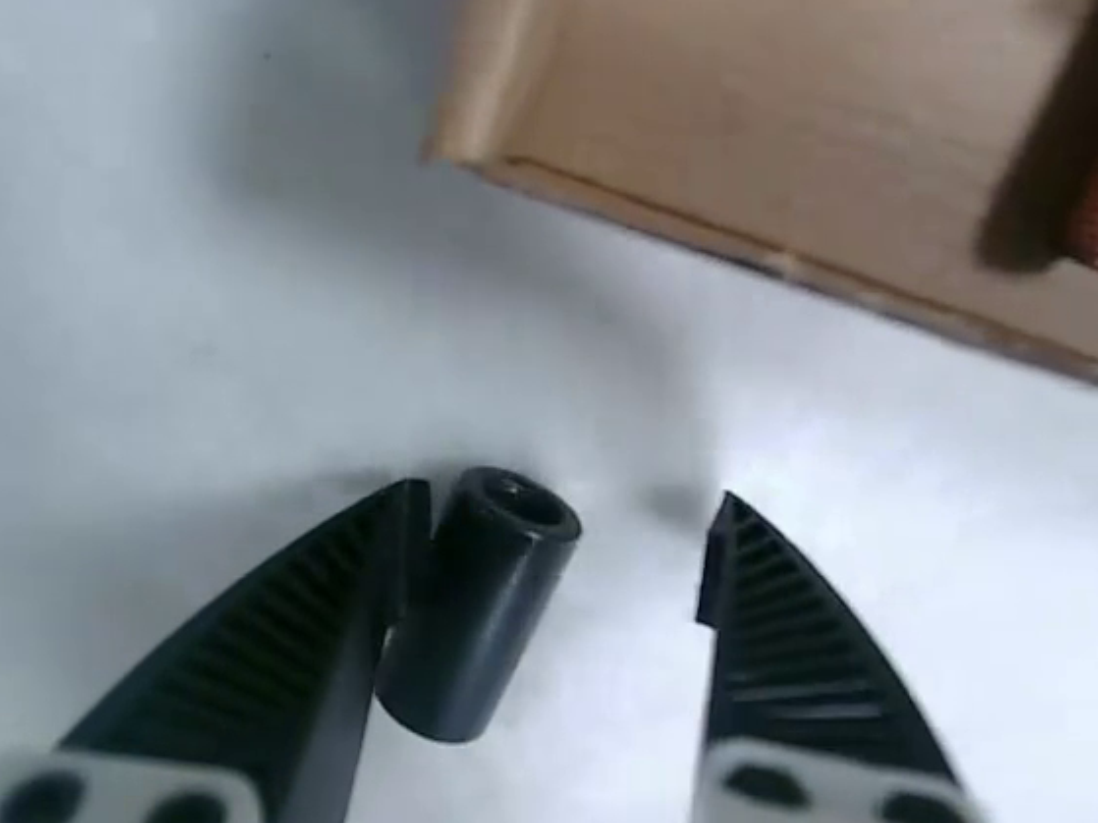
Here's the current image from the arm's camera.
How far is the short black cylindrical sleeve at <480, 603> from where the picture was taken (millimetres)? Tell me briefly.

The short black cylindrical sleeve at <480, 603> appears at a camera distance of 121 millimetres.

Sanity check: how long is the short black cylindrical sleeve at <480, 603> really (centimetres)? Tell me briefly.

The longest measurement of the short black cylindrical sleeve at <480, 603> is around 4.0 centimetres.

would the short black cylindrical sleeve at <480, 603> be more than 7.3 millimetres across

Yes

